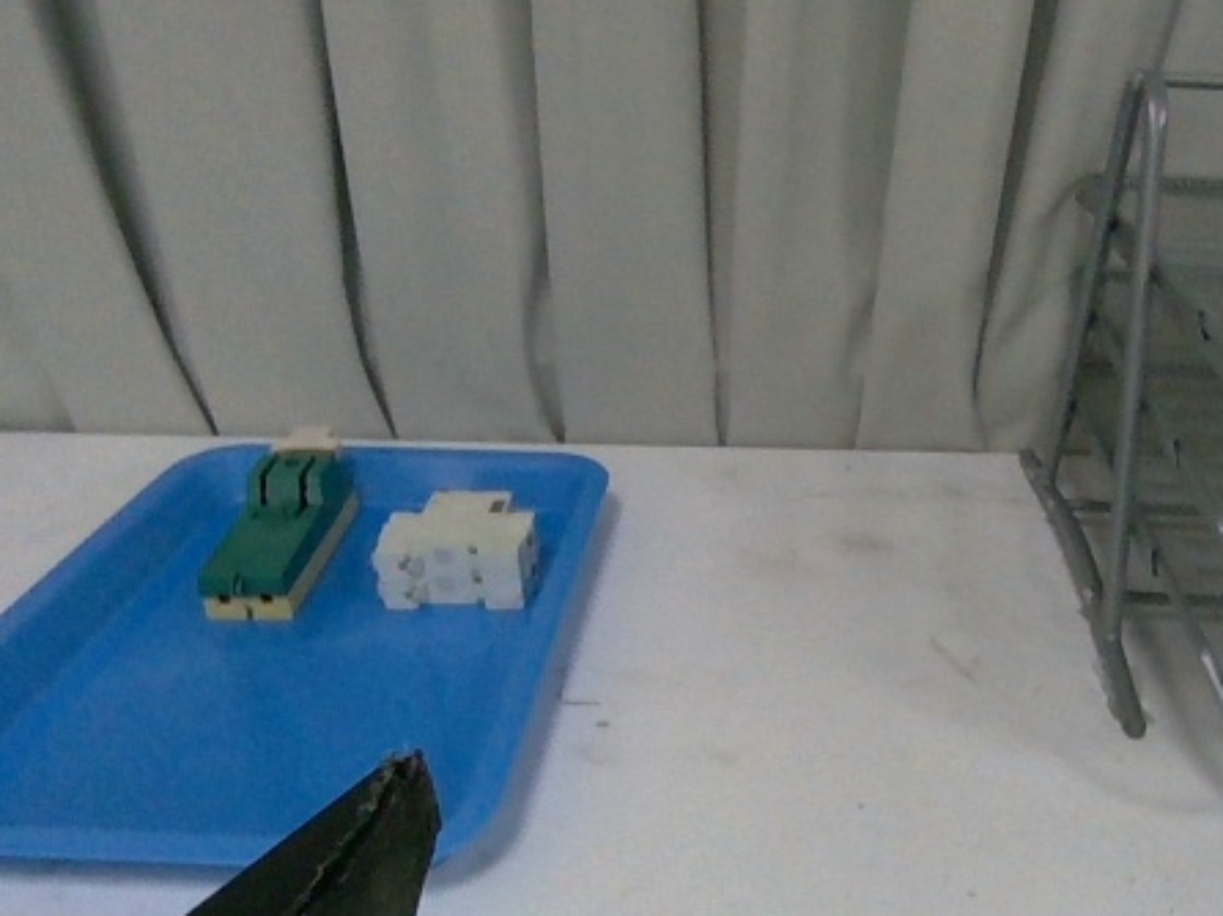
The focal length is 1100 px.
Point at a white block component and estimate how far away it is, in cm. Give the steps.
Pixel: (453, 552)
Endpoints: (374, 551), (536, 551)
Size in pixels = 536 - 374 = 162 px
Physical size ≈ 8.3 cm
Distance = focal length × physical size / size in pixels = 1100 × 8.3 / 162 = 56.4 cm
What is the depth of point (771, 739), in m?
0.50
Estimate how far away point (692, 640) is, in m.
0.57
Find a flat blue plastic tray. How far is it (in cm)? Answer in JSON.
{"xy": [50, 744], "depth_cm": 49.5}
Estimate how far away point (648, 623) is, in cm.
57.9
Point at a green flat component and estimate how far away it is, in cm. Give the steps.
Pixel: (270, 547)
Endpoints: (240, 516), (328, 561)
Size in pixels = √((328 - 240)² + (561 - 516)²) = 99 px
Physical size ≈ 5.4 cm
Distance = focal length × physical size / size in pixels = 1100 × 5.4 / 99 = 60.0 cm
